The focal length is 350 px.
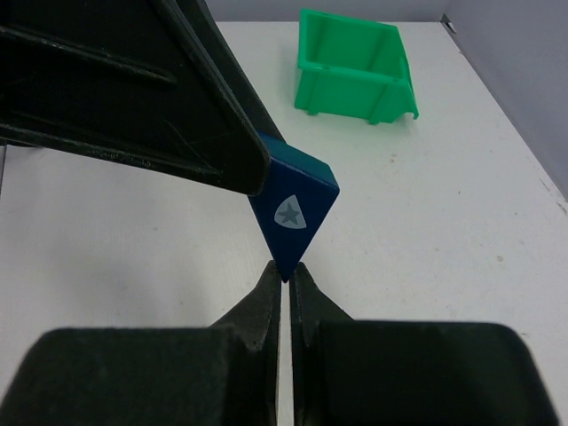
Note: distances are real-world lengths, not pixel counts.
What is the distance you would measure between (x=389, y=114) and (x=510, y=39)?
284mm

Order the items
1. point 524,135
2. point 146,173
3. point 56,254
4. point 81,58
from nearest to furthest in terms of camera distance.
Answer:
point 81,58 < point 56,254 < point 146,173 < point 524,135

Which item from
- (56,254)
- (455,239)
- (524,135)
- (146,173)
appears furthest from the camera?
(524,135)

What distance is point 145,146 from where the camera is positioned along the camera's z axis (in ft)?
0.307

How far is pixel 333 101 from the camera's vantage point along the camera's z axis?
18.55 inches

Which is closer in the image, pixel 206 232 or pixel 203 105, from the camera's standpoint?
pixel 203 105

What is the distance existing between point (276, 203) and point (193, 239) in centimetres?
27.3

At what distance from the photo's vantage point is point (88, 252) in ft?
1.120

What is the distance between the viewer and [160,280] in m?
0.340

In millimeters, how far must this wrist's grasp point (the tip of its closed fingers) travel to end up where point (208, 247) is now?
233

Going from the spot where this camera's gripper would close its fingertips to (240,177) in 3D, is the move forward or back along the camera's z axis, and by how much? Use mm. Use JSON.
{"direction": "back", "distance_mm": 50}

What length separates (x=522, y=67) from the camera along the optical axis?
56.0 centimetres

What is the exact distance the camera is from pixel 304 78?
1.429 feet

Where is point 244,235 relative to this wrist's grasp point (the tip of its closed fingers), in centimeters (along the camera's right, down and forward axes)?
(-4.9, 0.1, 23.0)

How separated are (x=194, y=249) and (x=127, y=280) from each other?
70mm

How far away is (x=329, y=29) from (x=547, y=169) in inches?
15.19

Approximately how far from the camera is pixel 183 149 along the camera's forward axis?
95 mm

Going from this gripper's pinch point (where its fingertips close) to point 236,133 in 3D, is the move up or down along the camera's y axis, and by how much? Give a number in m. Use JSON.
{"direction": "up", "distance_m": 0.041}

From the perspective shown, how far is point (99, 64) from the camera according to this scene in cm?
8.5

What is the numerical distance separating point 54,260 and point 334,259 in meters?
0.280

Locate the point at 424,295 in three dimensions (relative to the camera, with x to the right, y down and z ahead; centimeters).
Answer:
(14.7, 8.4, 38.2)

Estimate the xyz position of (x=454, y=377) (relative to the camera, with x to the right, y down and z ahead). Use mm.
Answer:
(15, 14, 31)

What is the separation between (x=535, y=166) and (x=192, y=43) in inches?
22.98

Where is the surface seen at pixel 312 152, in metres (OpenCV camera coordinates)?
(0.028, -0.086, 0.455)

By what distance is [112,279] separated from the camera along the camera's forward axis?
1.092ft

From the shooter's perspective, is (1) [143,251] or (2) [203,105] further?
(1) [143,251]

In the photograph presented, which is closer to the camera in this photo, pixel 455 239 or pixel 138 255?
pixel 138 255
